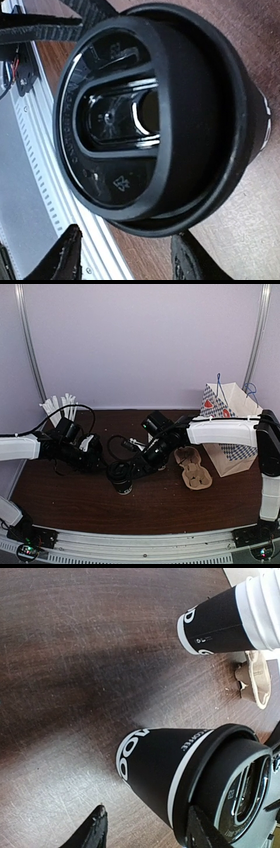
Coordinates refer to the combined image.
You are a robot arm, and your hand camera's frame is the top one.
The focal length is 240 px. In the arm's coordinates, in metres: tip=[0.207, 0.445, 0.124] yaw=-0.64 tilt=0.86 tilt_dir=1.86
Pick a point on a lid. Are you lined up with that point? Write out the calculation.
Lid: pixel (141, 118)
Going straight down, the gripper lands at: (221, 182)
Error right in the picture ≈ 0.018 m, ignoring height (the point only appears left of the landing spot because of the viewpoint)
Error up in the picture ≈ 0.051 m
Picture right, in the arm's axes = (cos(yaw), sin(yaw)) = (cos(-0.64), sin(-0.64)) = (0.802, -0.597)
Picture up, in the arm's axes = (-sin(yaw), cos(yaw)) = (0.597, 0.802)
Move = error right × picture right + error up × picture up = 0.018 × (0.802, -0.597) + 0.051 × (0.597, 0.802) = (0.045, 0.030) m
Goal = tip + move = (0.207, 0.445) + (0.045, 0.030) = (0.252, 0.475) m
Length of the move = √(0.045² + 0.030²) = 0.054 m
Lined up (within 0.02 m)? 0.054 ≥ 0.02, so no
